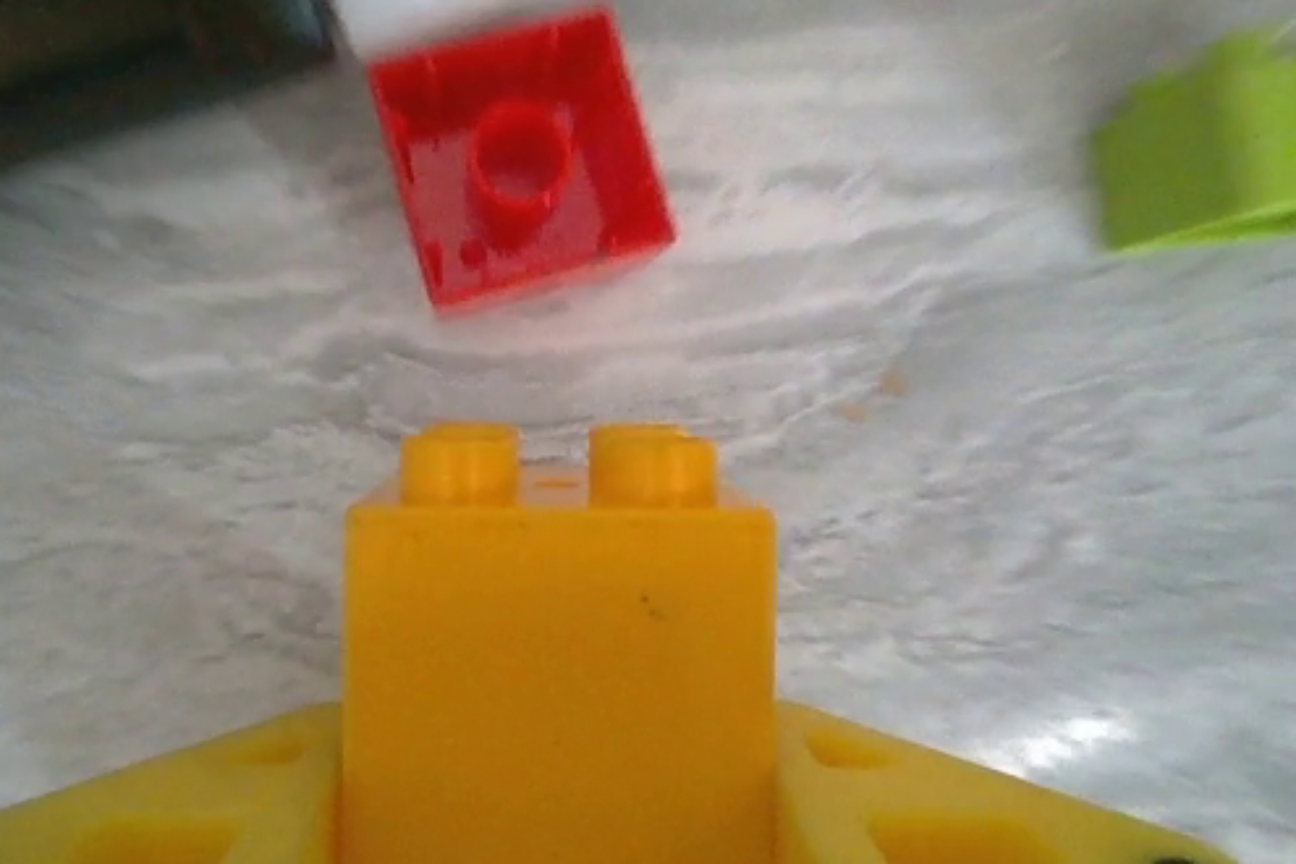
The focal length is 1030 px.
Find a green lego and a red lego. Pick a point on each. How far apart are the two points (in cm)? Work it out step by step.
Green lego: at (1239, 147), depth ≈ 12.7 cm
Red lego: at (522, 161), depth ≈ 13.2 cm
Gap in the image plane ≈ 9.0 cm
Depth gap = 13.2 - 12.7 = 0.5 cm
Distance = sqrt(gap in the image plane^2 + depth gap^2) = sqrt(9.0^2 + 0.5^2) = 9.0 cm
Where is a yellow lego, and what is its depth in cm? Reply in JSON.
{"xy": [558, 797], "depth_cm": 7.6}
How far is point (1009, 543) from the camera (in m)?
0.153
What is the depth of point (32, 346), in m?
0.144
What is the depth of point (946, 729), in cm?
15.0
